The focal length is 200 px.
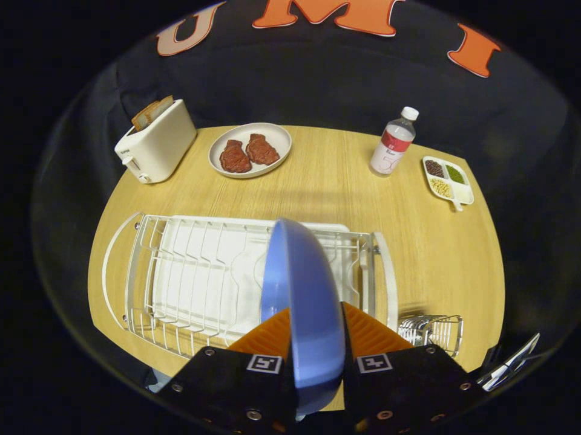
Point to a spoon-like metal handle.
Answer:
[510,362]

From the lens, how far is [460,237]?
12.34 inches

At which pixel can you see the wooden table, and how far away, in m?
(440, 242), 0.312 m

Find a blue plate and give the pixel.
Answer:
(301, 289)

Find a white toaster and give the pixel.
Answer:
(156,148)

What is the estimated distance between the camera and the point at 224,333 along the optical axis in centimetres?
25.5

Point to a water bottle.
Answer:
(393, 142)

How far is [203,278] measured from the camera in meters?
0.300

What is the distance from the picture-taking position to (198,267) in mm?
310

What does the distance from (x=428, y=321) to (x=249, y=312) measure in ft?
0.913

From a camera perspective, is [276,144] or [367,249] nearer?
[367,249]

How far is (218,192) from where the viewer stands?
392 mm

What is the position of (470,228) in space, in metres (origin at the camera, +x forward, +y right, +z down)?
(0.321, 0.416, 0.023)

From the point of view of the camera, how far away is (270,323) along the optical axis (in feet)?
0.351

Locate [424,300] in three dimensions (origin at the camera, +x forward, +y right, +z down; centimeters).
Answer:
(26.0, 23.0, 16.9)

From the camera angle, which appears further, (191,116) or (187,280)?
(191,116)

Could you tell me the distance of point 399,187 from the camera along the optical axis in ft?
1.251

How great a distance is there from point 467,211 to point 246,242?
51.0 cm

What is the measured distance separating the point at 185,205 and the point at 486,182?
41.65 inches

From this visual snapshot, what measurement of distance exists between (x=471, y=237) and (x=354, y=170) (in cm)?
33.3

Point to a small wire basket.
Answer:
(431,332)

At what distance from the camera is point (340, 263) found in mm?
306

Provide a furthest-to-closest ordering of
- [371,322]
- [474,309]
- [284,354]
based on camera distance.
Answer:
[474,309] → [371,322] → [284,354]
